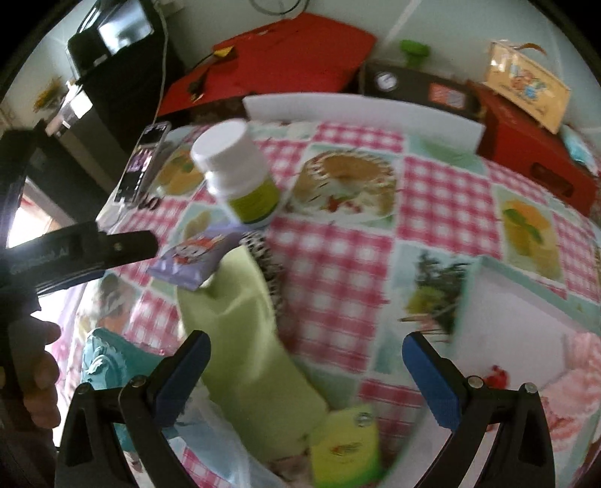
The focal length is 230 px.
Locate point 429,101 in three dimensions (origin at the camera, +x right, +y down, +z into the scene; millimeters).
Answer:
(180, -234, 234)

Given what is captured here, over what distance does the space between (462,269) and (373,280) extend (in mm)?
87

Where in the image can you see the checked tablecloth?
[338,263]

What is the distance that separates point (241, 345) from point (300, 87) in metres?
0.37

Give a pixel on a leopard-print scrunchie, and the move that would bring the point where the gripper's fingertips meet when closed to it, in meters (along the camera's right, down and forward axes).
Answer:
(269, 259), offset (-0.027, -0.040, 0.036)

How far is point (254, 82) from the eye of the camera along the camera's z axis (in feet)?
0.98

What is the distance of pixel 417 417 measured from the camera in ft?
0.42

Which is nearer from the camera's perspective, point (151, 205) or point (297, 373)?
point (297, 373)

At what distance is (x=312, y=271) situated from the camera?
19.8cm

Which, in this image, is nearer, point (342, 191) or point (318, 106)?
point (342, 191)

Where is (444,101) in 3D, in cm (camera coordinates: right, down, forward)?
(20.2, -23.6, 22.5)

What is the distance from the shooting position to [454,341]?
0.14m

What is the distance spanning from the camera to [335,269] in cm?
19.5

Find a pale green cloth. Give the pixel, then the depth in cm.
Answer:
(252, 338), 13.8 cm

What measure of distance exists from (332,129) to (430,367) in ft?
0.99

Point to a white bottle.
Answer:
(240,176)

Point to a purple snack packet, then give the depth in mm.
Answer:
[195, 259], 166 mm

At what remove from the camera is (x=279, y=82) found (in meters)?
0.29

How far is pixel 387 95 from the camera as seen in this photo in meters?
0.25

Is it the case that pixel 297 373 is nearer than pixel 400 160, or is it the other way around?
pixel 297 373

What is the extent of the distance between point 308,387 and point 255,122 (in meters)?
0.37

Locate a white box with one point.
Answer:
(518, 327)

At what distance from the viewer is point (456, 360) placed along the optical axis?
0.14 metres
